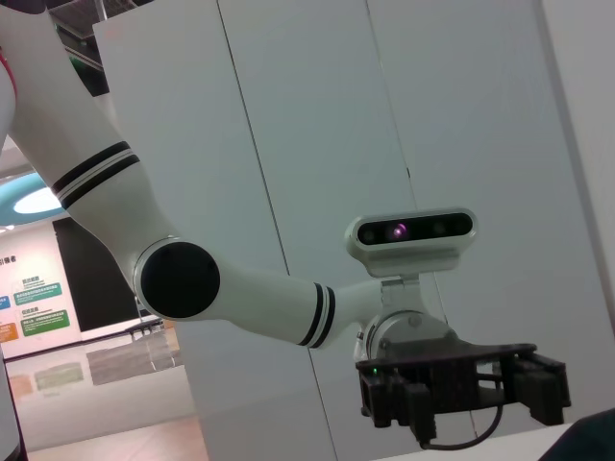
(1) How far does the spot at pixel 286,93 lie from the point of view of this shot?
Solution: The spot at pixel 286,93 sits about 1.71 m away.
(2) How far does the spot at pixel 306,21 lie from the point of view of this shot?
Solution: The spot at pixel 306,21 sits about 1.69 m away.
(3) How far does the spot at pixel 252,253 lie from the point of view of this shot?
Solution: The spot at pixel 252,253 sits about 1.74 m away.
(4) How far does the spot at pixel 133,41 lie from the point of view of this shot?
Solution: The spot at pixel 133,41 sits about 1.76 m away.
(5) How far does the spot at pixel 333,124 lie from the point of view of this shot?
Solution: The spot at pixel 333,124 sits about 1.70 m away.
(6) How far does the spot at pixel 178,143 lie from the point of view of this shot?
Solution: The spot at pixel 178,143 sits about 1.76 m away.
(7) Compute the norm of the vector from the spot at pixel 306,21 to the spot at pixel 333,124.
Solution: Roughly 0.30 m in a straight line.
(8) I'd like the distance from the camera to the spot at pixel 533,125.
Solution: 1.63 m from the camera.
